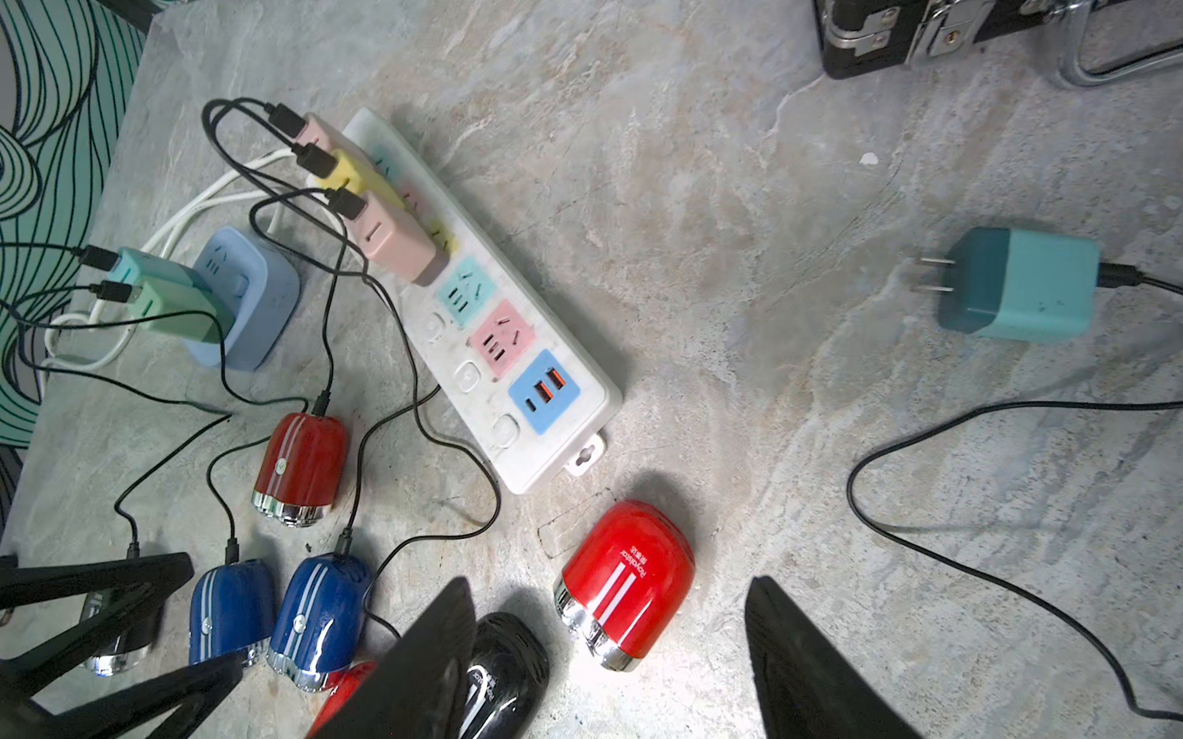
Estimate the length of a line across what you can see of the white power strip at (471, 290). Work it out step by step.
Physical span ≈ 8.0 cm
Edges: (411, 342), (507, 260)
Span in pixels = √((507 − 411)² + (342 − 260)²) = 126 px
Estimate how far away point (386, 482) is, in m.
0.290
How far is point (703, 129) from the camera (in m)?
0.266
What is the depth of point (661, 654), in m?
0.222
